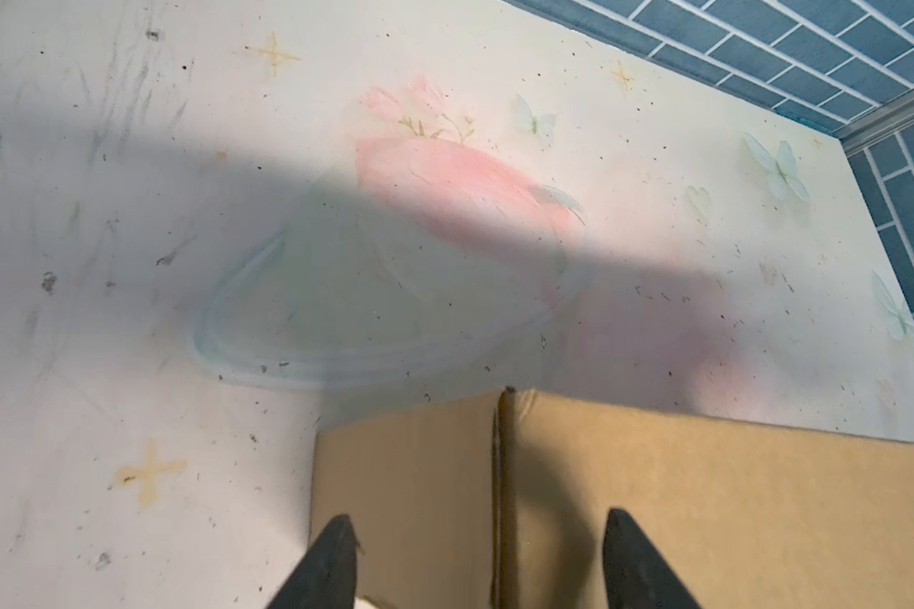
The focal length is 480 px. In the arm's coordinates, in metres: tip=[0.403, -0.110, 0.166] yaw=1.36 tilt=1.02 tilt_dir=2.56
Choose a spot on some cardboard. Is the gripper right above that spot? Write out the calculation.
Cardboard: at (822, 535)
Going straight down, the gripper lands at: (468, 534)
Gap right in the image ≈ 0.112 m
Gap up in the image ≈ -0.004 m
Image right, in the arm's axes = (cos(yaw), sin(yaw)) = (cos(1.36), sin(1.36)) = (0.209, 0.978)
Image up, in the arm's axes = (-sin(yaw), cos(yaw)) = (-0.978, 0.209)
Move = gap right × image right + gap up × image up = 0.112 × (0.209, 0.978) + (-0.004) × (-0.978, 0.209) = (0.027, 0.109) m
New position = tip + move = (0.403, -0.110) + (0.027, 0.109) = (0.430, -0.001) m
Distance to move = √(0.027² + 0.109²) = 0.112 m
Lined up (within 0.02 m)? 0.112 ≥ 0.02, so no
